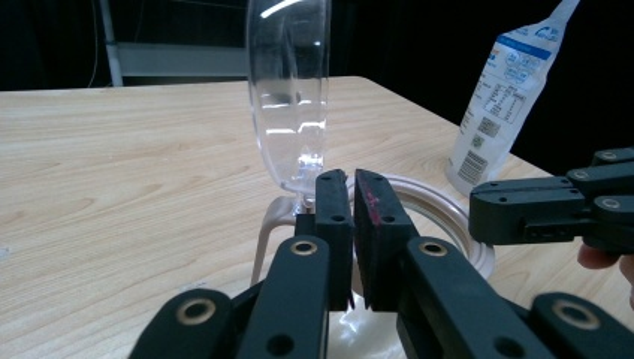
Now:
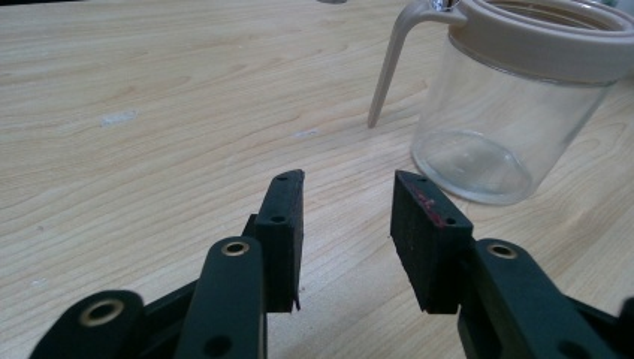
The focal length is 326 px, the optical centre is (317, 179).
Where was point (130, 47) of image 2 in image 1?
[44, 155]
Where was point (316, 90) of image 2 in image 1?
[225, 222]
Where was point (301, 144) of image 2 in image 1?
hidden
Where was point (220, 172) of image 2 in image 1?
[74, 346]
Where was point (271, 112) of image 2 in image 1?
[166, 254]
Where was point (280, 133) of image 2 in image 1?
[165, 285]
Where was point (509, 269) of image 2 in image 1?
on the gripper
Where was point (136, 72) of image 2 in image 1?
[36, 191]
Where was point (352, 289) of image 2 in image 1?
out of view
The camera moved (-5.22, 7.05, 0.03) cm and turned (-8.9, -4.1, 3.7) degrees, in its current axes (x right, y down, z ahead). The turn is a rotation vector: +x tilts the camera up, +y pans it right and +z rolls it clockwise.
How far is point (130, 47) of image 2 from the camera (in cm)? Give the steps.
Match in image 1: (44, 155)
Lens distortion: small
With the camera's turn undone = (44, 155) rotated by (8.9, 4.1, -3.7) degrees = (74, 122)
Shift in y = 122 - 47 = 75 px
Pixels from centre = 122 - 179 = -57 px
Depth = (focal length × move down - pixels from centre × move ahead) / shift = (326 × 7.05 - (-57) × 0.03) / 75 = (2298.3 - (-1.71)) / 75 = 2300.01 / 75 = 30.7 cm
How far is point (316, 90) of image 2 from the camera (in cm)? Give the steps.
Match in image 1: (225, 222)
Lens distortion: small
With the camera's turn undone = (225, 222) rotated by (8.9, 4.1, -3.7) degrees = (252, 176)
Shift in y = 176 - 90 = 86 px
Pixels from centre = 176 - 179 = -3 px
Depth = (focal length × move down - pixels from centre × move ahead) / shift = (326 × 7.05 - (-3) × 0.03) / 86 = (2298.3 - (-0.09)) / 86 = 2298.39 / 86 = 26.7 cm
